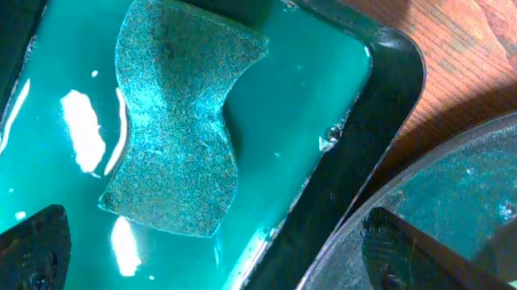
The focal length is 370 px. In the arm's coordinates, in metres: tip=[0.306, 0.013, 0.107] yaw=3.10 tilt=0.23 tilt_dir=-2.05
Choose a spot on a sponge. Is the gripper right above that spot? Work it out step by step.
Sponge: pixel (180, 112)
Going straight down, the gripper lands at: (196, 116)
Error right in the picture ≈ -0.008 m
Error up in the picture ≈ 0.003 m
Picture right, in the arm's axes = (cos(yaw), sin(yaw)) = (cos(3.10), sin(3.10)) = (-0.999, 0.042)
Picture up, in the arm's axes = (-sin(yaw), cos(yaw)) = (-0.042, -0.999)
Move = error right × picture right + error up × picture up = -0.008 × (-0.999, 0.042) + 0.003 × (-0.042, -0.999) = (0.008, -0.003) m
Goal = tip + move = (0.306, 0.013) + (0.008, -0.003) = (0.314, 0.010) m
Length of the move = √(0.008² + (-0.003)²) = 0.009 m
Lined up (within 0.02 m)? 0.009 < 0.02, so yes
